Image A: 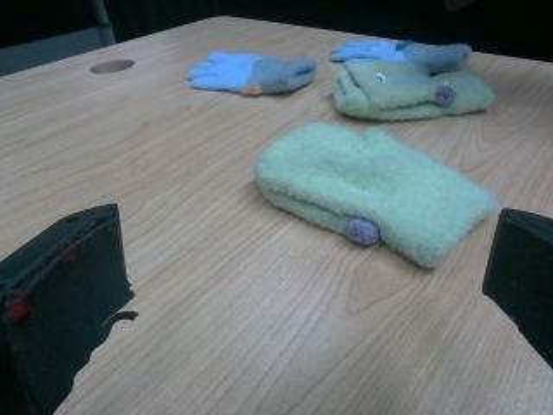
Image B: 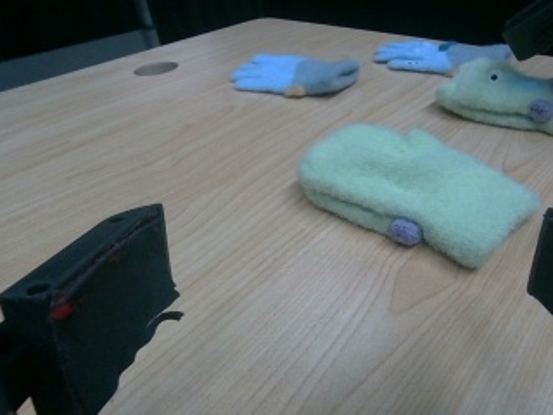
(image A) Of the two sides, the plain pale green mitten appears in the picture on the right.
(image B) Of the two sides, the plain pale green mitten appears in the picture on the right.
